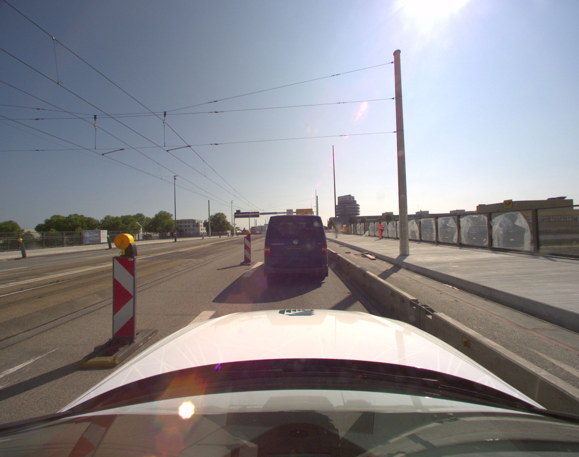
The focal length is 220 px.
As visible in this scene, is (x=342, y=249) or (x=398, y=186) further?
(x=342, y=249)

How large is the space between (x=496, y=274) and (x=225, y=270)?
27.3 ft

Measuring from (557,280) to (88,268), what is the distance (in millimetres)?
13895

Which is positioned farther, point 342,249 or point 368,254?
point 342,249

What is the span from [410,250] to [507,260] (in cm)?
409

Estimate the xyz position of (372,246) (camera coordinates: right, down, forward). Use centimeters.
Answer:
(530, 130, 1448)

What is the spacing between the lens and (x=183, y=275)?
285 inches

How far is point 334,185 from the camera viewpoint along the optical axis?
28.2m

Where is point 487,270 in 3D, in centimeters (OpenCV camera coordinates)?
(567, 125, 632)

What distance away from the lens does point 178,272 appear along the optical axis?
765 cm

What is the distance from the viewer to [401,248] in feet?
33.5

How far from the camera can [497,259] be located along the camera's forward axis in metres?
7.78

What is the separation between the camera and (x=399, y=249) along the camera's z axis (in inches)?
408

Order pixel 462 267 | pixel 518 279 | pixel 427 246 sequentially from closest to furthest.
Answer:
pixel 518 279
pixel 462 267
pixel 427 246

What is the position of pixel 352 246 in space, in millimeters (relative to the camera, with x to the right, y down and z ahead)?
(4576, 1503, 16932)

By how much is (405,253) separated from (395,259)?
1083mm

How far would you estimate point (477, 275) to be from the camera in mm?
5803

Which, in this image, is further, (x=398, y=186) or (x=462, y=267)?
(x=398, y=186)

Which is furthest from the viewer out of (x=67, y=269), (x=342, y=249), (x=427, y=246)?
(x=342, y=249)

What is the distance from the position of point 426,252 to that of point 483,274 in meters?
4.75

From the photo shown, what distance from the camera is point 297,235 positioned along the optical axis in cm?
594

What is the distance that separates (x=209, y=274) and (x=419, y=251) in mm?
10145

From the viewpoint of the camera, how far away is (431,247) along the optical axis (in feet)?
40.7
